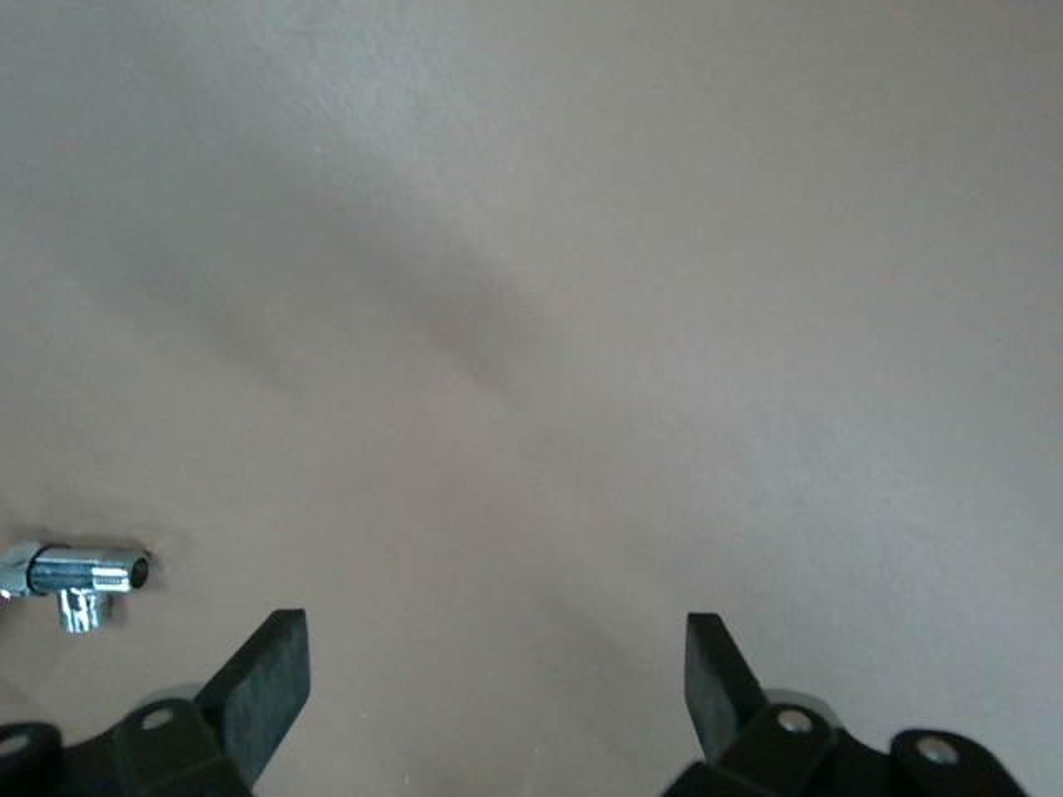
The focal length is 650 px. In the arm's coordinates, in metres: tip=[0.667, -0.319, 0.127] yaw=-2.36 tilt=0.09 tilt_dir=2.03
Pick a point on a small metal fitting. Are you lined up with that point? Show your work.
Small metal fitting: at (77, 575)
Spot straight below the gripper: (521, 494)
Gap right in the picture ≈ -0.202 m
Gap up in the picture ≈ -0.032 m
Picture right, in the arm's axes = (cos(yaw), sin(yaw)) = (cos(-2.36), sin(-2.36)) = (-0.710, -0.704)
Picture up, in the arm's axes = (-sin(yaw), cos(yaw)) = (0.704, -0.710)
Move = gap right × picture right + gap up × picture up = -0.202 × (-0.710, -0.704) + (-0.032) × (0.704, -0.710) = (0.121, 0.165) m
Goal = tip + move = (0.667, -0.319) + (0.121, 0.165) = (0.788, -0.154) m
Distance to move = √(0.121² + 0.165²) = 0.205 m
Lined up (within 0.02 m)? 0.205 ≥ 0.02, so no
